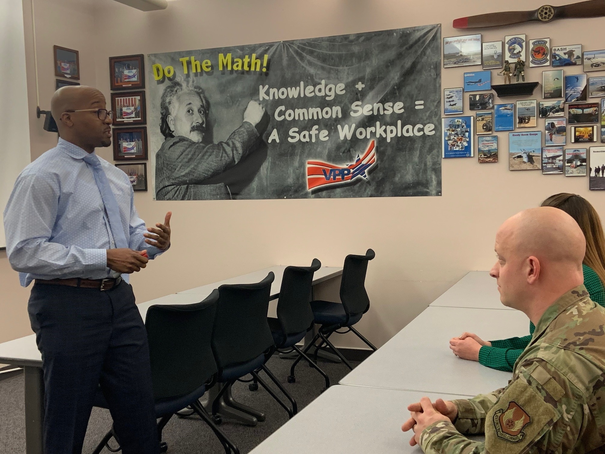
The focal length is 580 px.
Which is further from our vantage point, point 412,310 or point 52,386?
point 412,310

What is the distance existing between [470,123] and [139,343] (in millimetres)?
3172

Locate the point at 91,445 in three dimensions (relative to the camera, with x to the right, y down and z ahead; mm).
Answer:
(-1175, 1217, 3215)

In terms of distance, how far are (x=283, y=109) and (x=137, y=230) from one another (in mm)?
2670

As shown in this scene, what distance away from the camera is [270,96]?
499 cm

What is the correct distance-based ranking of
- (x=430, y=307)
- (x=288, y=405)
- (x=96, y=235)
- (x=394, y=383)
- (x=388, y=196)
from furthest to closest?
(x=388, y=196)
(x=288, y=405)
(x=430, y=307)
(x=96, y=235)
(x=394, y=383)

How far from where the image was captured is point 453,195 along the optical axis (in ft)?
14.9

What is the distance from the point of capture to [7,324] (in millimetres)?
4719

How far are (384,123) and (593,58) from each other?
5.13 ft

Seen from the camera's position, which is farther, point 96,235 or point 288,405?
point 288,405

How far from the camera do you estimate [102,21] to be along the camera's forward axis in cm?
545

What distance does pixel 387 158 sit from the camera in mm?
4703

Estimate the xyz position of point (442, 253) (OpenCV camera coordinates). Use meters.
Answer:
(1.11, 0.21, 4.59)

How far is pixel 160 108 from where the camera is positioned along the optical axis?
17.3 feet

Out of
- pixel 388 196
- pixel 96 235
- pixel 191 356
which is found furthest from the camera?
pixel 388 196

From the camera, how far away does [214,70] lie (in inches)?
202

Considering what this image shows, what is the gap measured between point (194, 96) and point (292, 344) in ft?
8.34

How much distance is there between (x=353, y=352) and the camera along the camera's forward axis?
494 cm

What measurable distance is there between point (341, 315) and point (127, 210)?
221cm

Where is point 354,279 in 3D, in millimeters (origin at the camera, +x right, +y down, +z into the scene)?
(379, 385, 4238)

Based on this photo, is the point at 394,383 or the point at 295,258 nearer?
the point at 394,383

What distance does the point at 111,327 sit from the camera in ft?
7.06

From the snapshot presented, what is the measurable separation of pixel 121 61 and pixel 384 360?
4341mm
